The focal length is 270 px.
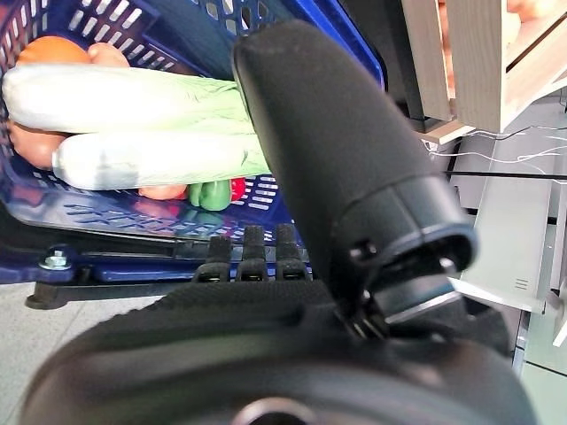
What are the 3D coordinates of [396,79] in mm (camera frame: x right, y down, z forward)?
(187, -205, 426)

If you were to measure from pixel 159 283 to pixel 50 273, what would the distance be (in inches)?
2.40

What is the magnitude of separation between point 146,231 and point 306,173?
0.180m

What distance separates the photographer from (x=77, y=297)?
0.148 meters

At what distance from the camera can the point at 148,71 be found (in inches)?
13.10

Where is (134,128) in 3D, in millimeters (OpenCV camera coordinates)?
(-169, -93, 315)

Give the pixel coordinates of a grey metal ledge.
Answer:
[507,240]

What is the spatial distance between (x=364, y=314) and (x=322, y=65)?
6.4cm

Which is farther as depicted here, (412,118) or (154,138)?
(412,118)

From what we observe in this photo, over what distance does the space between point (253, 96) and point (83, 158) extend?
0.939 ft

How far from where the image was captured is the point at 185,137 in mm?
339

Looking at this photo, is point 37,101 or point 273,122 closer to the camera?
point 273,122

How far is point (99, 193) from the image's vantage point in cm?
31.0

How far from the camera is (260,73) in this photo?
7.9 cm

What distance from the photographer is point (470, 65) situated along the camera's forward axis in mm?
320

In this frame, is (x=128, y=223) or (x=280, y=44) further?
(x=128, y=223)

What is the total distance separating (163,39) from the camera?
348 mm

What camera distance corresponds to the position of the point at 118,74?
11.98 inches
